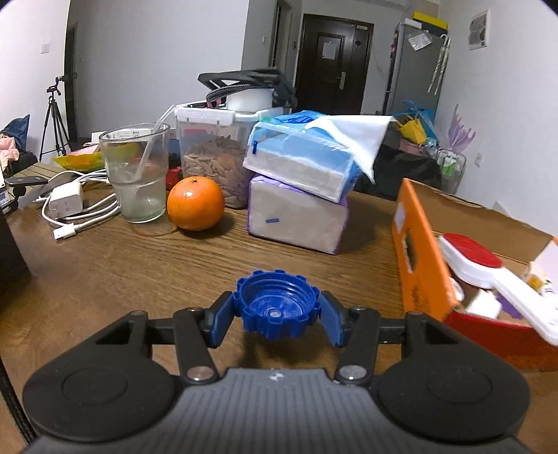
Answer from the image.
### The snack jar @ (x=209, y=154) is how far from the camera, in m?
The snack jar @ (x=209, y=154) sits about 0.300 m away.

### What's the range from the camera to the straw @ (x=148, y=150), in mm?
Roughly 249 mm.

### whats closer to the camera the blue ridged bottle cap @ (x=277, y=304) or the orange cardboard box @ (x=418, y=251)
Going with the blue ridged bottle cap.

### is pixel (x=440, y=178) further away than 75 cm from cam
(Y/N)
Y

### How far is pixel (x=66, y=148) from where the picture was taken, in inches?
Close to 64.8 in.

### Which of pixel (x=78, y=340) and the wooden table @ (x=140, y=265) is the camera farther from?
The wooden table @ (x=140, y=265) is the more distant one.

